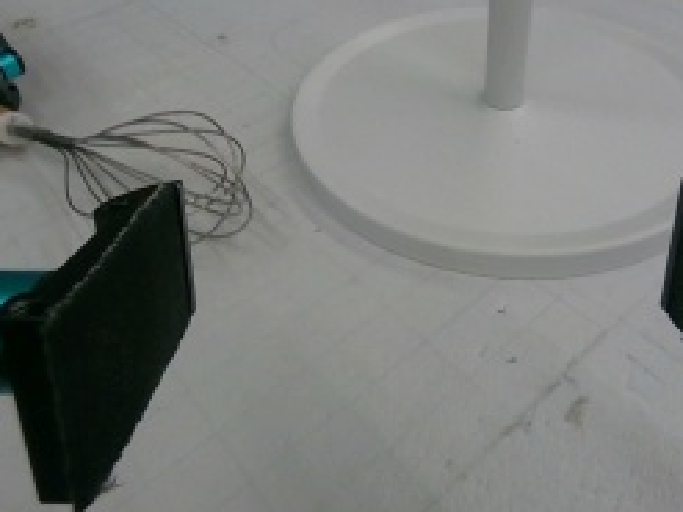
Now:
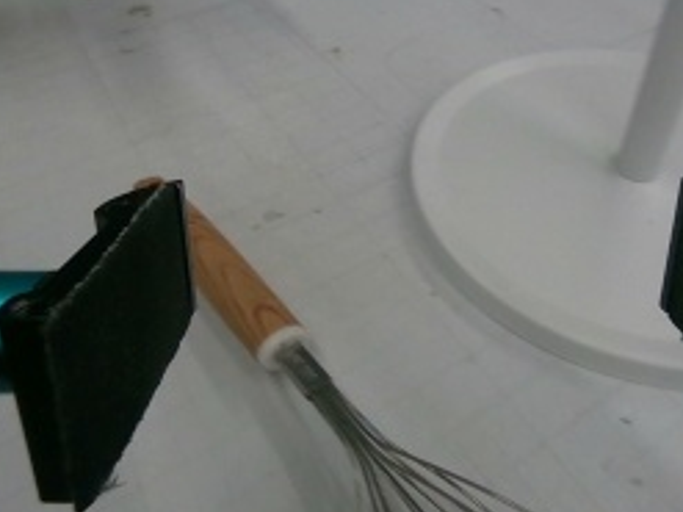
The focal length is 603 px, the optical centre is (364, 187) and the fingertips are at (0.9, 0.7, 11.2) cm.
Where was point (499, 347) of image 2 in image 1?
[381, 267]
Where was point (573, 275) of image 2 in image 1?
[448, 194]
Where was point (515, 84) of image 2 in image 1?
[391, 43]
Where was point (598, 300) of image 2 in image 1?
[472, 211]
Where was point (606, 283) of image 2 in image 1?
[479, 197]
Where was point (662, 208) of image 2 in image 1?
[529, 130]
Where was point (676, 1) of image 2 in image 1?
out of view
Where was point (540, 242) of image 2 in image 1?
[416, 170]
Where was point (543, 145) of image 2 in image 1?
[417, 90]
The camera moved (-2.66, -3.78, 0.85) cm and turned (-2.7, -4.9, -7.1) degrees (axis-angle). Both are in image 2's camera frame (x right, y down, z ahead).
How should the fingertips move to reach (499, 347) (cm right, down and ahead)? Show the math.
Match in image 1: (381, 267)
Lens distortion: small
Corrected for the turn = (381, 267) rotated by (2.7, 4.9, 7.1) degrees = (424, 243)
Parallax in y = 243 - 347 = -104 px
Pixels from centre = 243 - 187 = 56 px
Depth = (focal length * move down - pixels from centre * move ahead) / parallax = (603 * (-3.78) - 56 * 0.85) / (-104) = (-2279.34 - 47.6) / (-104) = -2326.94 / (-104) = 22.4 cm
Right of the camera = (x - centre x) * depth / focal length = (499 - 364) * 22.4 / 603 = 5.0 cm
Down from the camera = (y - centre y) * depth / focal length = (347 - 187) * 22.4 / 603 = 5.9 cm
From the fingertips = (right, down, depth) - fingertips = (5.0, 5.9, 22.4) - (0.9, 0.7, 11.2) = (4.1, 5.2, 11.2) cm
Between the fingers? no
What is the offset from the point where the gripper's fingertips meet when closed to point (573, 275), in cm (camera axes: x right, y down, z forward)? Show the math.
Match in image 1: (448, 194)
Lens distortion: small
Corrected for the turn = (448, 194) rotated by (2.7, 4.9, 7.1) degrees = (501, 179)
Parallax in y = 179 - 275 = -96 px
Pixels from centre = 179 - 187 = -8 px
Depth = (focal length * move down - pixels from centre * move ahead) / parallax = (603 * (-3.78) - (-8) * 0.85) / (-96) = (-2279.34 - (-6.8)) / (-96) = -2272.54 / (-96) = 23.7 cm
Right of the camera = (x - centre x) * depth / focal length = (573 - 364) * 23.7 / 603 = 8.2 cm
Down from the camera = (y - centre y) * depth / focal length = (275 - 187) * 23.7 / 603 = 3.5 cm
From the fingertips = (right, down, depth) - fingertips = (8.2, 3.5, 23.7) - (0.9, 0.7, 11.2) = (7.3, 2.8, 12.5) cm
Between the fingers? no
